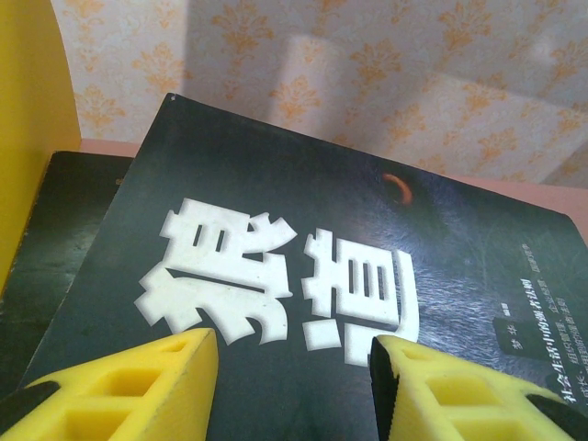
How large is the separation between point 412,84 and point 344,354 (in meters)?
0.365

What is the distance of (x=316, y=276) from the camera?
139 mm

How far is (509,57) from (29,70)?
1.440ft

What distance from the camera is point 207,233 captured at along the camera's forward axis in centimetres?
13.6

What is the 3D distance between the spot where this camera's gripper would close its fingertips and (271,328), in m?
0.031

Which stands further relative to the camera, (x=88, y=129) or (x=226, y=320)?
(x=88, y=129)

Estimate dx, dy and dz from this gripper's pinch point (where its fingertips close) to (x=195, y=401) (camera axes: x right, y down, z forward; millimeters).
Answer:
(-21, 4, -18)

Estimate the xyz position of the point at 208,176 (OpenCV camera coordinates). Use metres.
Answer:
(-0.033, -0.018, 0.148)

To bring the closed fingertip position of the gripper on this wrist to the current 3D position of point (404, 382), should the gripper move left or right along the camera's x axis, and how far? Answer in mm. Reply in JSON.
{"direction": "right", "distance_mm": 20}

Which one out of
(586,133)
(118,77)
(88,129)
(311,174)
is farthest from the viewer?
(586,133)

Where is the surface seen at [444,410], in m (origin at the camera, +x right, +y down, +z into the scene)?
(0.025, 0.031, 0.058)

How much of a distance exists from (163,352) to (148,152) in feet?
0.302

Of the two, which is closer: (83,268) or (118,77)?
(83,268)

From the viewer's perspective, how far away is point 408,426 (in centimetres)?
6.4

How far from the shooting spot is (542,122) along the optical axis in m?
0.460

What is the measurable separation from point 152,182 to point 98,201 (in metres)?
0.020

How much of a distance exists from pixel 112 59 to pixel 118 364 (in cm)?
37.2

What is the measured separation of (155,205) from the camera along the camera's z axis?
0.135 m

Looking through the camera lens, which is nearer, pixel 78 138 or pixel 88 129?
pixel 78 138

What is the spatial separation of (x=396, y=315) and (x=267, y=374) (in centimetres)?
5.5

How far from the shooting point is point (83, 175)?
139 mm

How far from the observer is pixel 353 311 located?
13.5 centimetres

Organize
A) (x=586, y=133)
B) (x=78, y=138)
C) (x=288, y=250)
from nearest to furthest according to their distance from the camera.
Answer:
(x=288, y=250) → (x=78, y=138) → (x=586, y=133)

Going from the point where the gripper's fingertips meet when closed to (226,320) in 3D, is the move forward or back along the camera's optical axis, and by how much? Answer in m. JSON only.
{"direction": "forward", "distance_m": 0.028}

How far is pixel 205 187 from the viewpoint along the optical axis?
145mm

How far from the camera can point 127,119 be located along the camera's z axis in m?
0.414

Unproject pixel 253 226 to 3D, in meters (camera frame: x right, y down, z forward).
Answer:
(-0.014, 0.002, 0.143)
